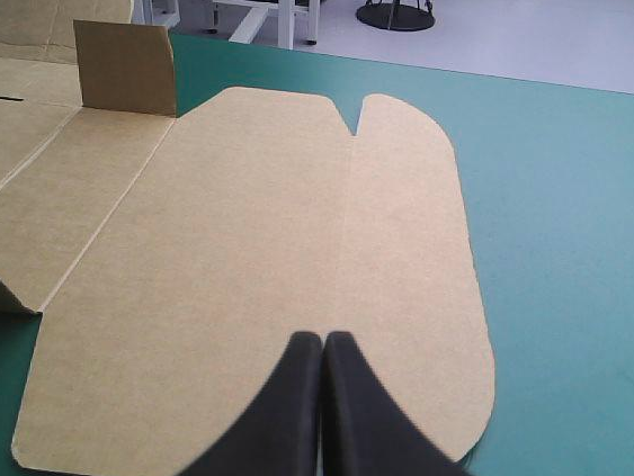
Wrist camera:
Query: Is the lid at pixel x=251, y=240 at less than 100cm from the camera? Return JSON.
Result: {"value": true}
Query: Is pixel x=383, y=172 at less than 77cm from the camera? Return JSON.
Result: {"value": true}
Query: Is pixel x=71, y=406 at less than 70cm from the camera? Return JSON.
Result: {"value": true}
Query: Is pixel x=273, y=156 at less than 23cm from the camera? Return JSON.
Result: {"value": false}
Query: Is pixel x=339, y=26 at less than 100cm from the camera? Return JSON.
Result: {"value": false}
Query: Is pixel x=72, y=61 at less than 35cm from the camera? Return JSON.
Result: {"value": false}
